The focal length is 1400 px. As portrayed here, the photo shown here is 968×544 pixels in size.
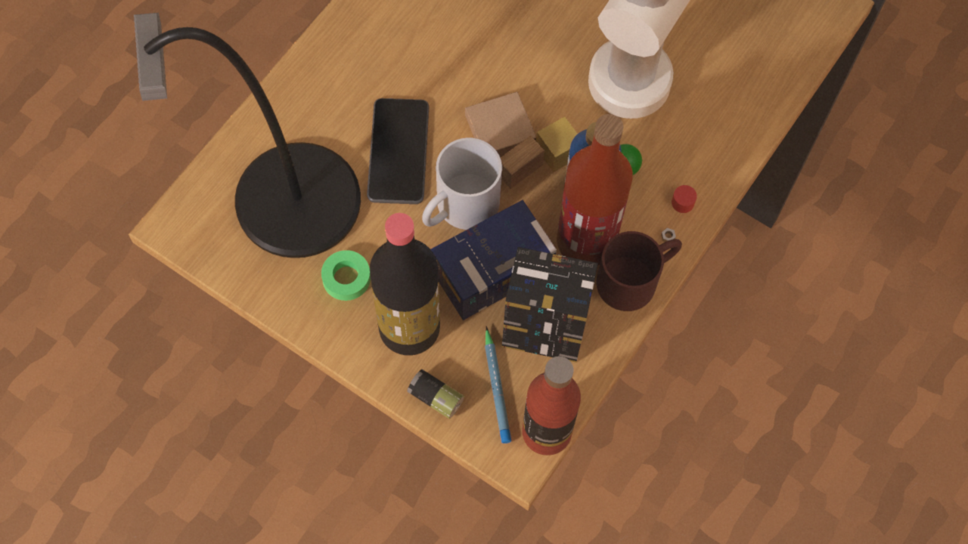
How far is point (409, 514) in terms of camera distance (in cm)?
239.7

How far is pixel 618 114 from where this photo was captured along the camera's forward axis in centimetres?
184.4

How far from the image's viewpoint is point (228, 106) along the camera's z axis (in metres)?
2.69

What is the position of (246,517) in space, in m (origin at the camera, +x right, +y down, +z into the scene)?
(-0.405, 0.419, 2.390)

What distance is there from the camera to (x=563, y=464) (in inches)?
95.83

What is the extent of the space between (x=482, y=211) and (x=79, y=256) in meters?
1.11

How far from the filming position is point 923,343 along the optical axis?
252.9cm

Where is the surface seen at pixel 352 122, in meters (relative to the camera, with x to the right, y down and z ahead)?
(-0.172, -0.197, 1.845)

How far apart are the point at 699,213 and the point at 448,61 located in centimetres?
39.3

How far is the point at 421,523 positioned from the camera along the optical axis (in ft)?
7.84

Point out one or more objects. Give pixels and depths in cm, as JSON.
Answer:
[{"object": "mug", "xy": [632, 269], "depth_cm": 176.6}, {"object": "marker", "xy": [497, 389], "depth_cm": 169.4}]

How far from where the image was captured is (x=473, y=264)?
169.5 centimetres

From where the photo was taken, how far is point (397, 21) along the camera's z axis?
6.250 feet

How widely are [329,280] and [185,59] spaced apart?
1150 millimetres

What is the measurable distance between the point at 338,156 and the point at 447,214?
0.17 m

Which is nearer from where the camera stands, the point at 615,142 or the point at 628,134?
the point at 615,142

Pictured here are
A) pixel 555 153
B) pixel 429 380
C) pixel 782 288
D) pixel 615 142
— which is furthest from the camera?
pixel 782 288

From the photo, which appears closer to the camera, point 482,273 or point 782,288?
point 482,273
